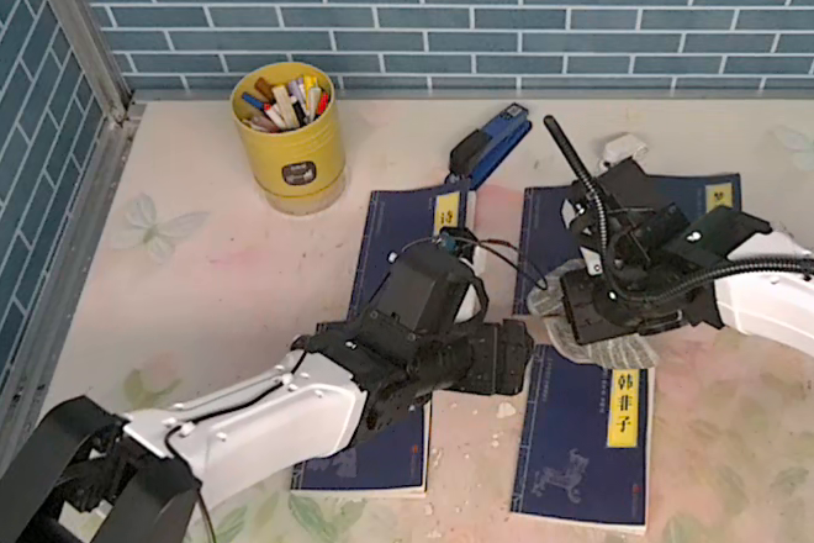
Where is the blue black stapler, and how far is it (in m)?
(474, 158), 1.108 m
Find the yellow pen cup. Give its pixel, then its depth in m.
(292, 140), 1.004 m
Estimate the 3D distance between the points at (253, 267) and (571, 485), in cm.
44.6
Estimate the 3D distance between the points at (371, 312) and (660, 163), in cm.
55.5
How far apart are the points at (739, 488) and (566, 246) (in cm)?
32.2
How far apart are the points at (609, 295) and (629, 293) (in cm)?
9.5
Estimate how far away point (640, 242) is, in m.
0.70
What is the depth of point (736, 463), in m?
0.91
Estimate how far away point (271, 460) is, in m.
0.56
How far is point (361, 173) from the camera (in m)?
1.14
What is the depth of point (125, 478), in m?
0.48
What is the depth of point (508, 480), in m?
0.90
